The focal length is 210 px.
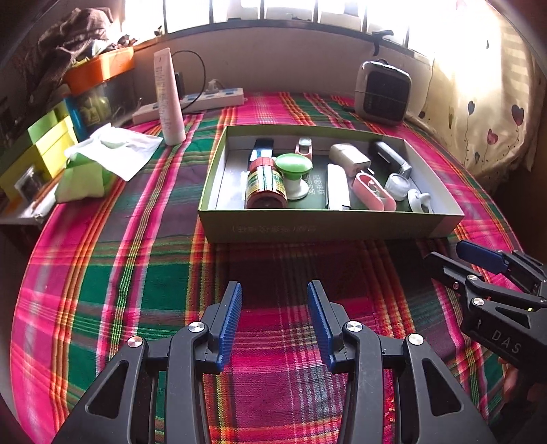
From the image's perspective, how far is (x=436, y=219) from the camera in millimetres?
145

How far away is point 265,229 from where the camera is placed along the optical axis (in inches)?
5.75

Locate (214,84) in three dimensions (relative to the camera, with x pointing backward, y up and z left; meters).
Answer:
(-0.379, 0.337, 0.132)

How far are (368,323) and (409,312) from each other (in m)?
0.037

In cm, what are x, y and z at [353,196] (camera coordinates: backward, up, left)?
(-19.9, 3.6, -8.1)

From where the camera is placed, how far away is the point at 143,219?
17.7 cm

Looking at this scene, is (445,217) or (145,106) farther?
(145,106)

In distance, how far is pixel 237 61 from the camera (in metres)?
0.426

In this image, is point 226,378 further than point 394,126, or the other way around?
point 394,126

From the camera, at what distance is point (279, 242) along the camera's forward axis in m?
0.160

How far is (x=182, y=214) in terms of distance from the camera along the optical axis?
0.180 meters

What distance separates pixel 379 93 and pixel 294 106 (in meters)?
0.183

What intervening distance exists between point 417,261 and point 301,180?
13.5 cm

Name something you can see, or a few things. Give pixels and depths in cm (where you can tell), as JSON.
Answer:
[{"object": "small heater", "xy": [383, 91], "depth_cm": 30.5}, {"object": "tall white tube", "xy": [169, 99], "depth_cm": 21.3}, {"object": "small pink clip", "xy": [304, 147], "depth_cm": 21.6}, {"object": "small glass jar", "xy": [397, 186]}, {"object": "dark blue flat case", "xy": [260, 149], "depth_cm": 21.9}, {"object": "tissue pack", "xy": [96, 164]}]

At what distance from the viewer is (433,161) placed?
280mm

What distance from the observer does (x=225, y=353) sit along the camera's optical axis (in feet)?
0.242

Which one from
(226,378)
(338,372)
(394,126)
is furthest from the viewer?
(394,126)

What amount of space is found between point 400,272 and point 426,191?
12.8 cm
